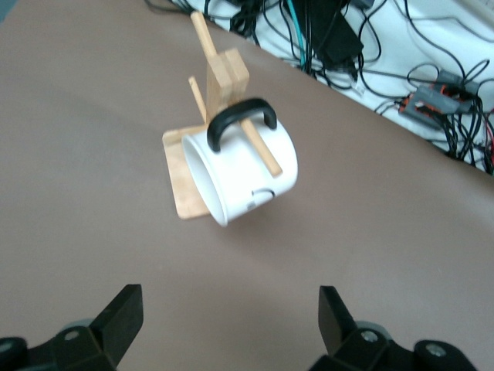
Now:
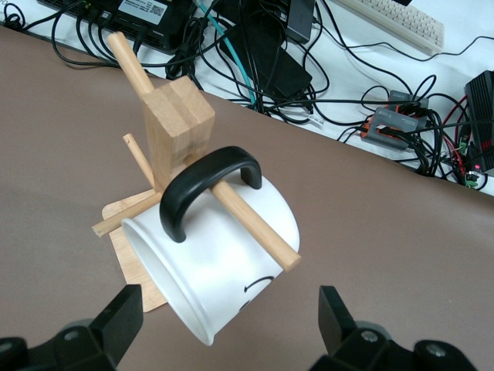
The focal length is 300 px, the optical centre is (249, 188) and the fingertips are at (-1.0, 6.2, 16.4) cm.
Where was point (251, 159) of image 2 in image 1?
[269, 108]
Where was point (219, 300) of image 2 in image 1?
[234, 195]
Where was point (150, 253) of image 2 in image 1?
[196, 159]
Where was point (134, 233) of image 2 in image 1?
[189, 144]
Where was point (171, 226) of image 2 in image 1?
[212, 142]
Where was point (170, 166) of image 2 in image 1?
[218, 105]
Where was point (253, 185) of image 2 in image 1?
[271, 127]
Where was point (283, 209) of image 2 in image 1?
[288, 149]
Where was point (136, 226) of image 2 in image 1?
[190, 140]
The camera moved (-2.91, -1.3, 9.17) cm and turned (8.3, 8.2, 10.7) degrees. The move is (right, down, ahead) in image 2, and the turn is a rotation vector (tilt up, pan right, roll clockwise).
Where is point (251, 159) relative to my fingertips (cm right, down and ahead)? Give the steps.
In image 1: (269, 108)
Lens distortion: small
With the camera's turn undone = (269, 108) rotated by (-8.3, -8.2, -10.7) degrees = (215, 154)
Shift in x = 215 − 251 = -36 px
Pixels from centre = 215 − 249 = -34 px
Depth = (focal length × move right − pixels from centre × move ahead) ÷ shift = (300 × (-2.91) − (-34) × 9.17) ÷ (-36) = (-873 − (-311.78)) ÷ (-36) = -561.22 ÷ (-36) = 15.6 cm
Right of the camera = (x − centre x) × depth ÷ focal length = (251 − 249) × 15.6 ÷ 300 = 0.1 cm
Down from the camera = (y − centre y) × depth ÷ focal length = (159 − 188) × 15.6 ÷ 300 = -1.5 cm
Offset = (right, down, depth) − fingertips = (0.1, -1.5, 15.6) − (-1.0, 6.2, 16.4) = (1.1, -7.7, -0.8) cm
Would closing now pinch that exact spot? no
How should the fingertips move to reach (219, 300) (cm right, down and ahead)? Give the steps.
In image 1: (234, 195)
Lens distortion: small
With the camera's turn undone = (234, 195) rotated by (-8.3, -8.2, -10.7) degrees = (196, 246)
Shift in y = 246 − 300 = -54 px
Pixels from centre = 246 − 188 = 58 px
Depth = (focal length × move down − pixels from centre × move ahead) ÷ shift = (300 × (-1.3) − 58 × 9.17) ÷ (-54) = (-390 − 531.86) ÷ (-54) = -921.86 ÷ (-54) = 17.1 cm
Right of the camera = (x − centre x) × depth ÷ focal length = (219 − 249) × 17.1 ÷ 300 = -1.7 cm
Down from the camera = (y − centre y) × depth ÷ focal length = (300 − 188) × 17.1 ÷ 300 = 6.4 cm
Offset = (right, down, depth) − fingertips = (-1.7, 6.4, 17.1) − (-1.0, 6.2, 16.4) = (-0.7, 0.2, 0.7) cm
Would closing now pinch that exact spot? maybe
